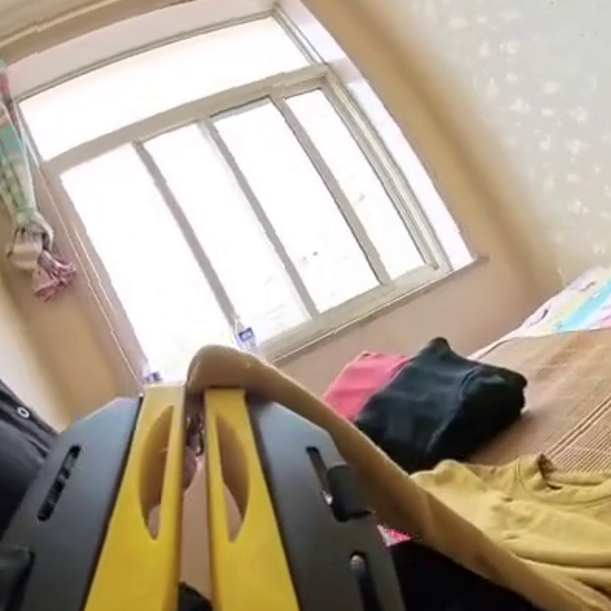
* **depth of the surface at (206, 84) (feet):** 7.8
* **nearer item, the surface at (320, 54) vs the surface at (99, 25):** surface at (99, 25)
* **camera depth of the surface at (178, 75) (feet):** 7.8
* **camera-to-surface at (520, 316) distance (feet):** 7.6
